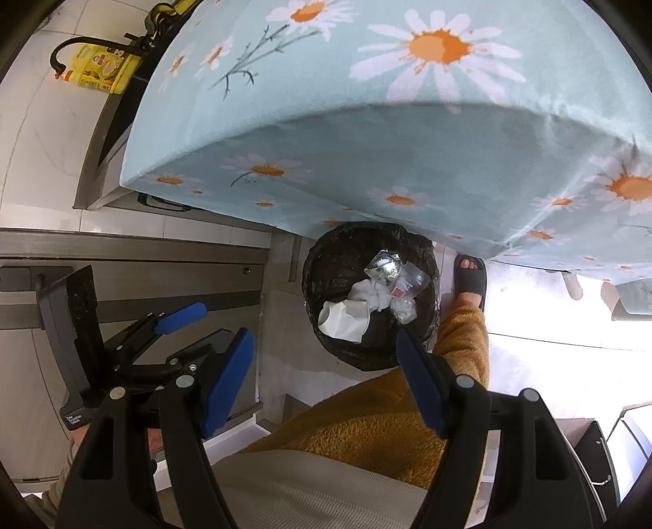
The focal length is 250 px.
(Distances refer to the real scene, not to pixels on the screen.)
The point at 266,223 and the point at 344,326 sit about 22.5 cm from each other.
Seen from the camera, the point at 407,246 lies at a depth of 36.8 cm.
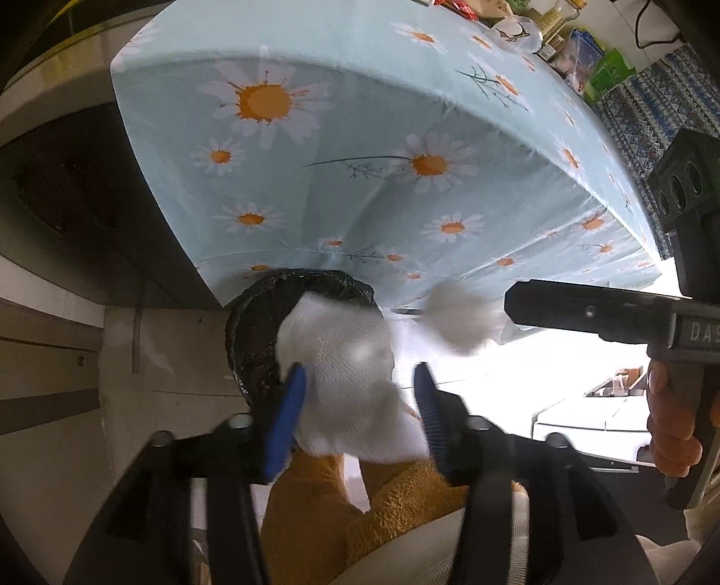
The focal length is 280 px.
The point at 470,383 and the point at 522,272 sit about 87.3 cm from each other.
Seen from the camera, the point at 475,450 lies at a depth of 6.6 cm.
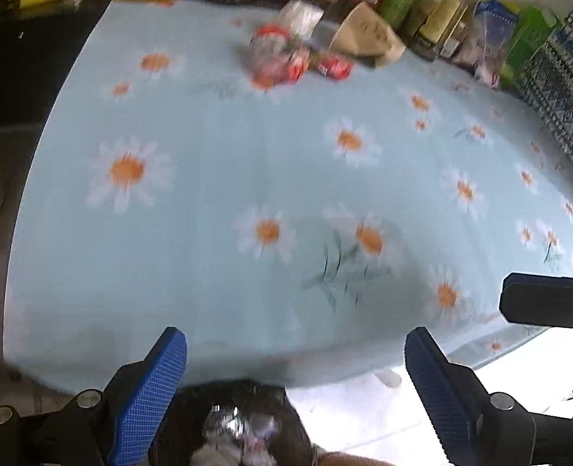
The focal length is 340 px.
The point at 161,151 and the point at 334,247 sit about 13.7 cm from each other.
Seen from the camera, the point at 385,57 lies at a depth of 34.7 cm.
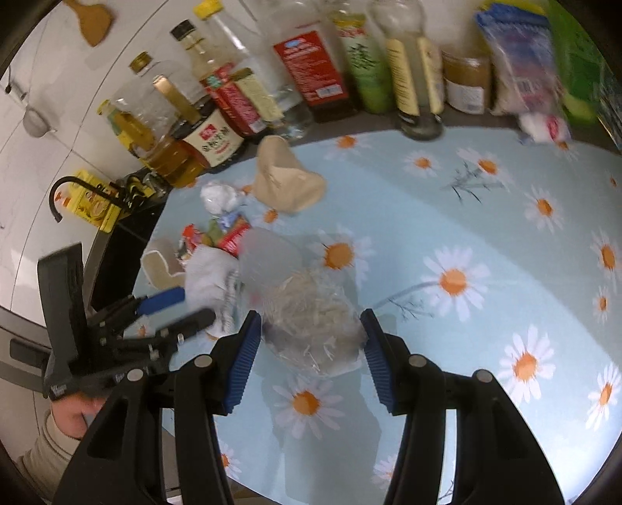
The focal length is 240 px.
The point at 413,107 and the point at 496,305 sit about 19.9 cm from each other.
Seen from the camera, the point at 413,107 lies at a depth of 19.0 cm.
